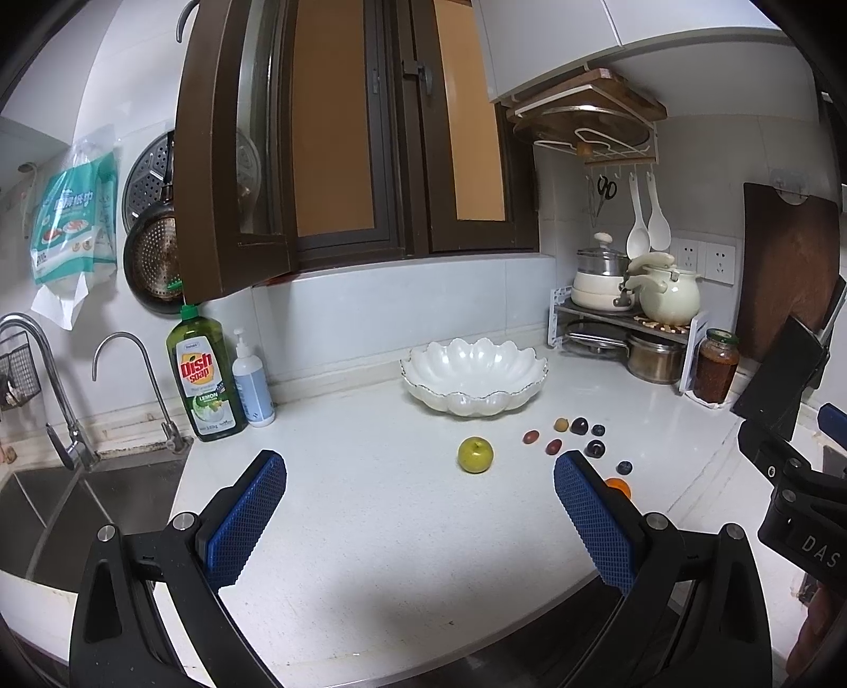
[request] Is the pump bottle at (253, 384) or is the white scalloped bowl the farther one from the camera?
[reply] The white scalloped bowl
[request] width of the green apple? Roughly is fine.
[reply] 49 mm
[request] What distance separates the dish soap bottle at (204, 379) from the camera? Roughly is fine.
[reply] 474 mm
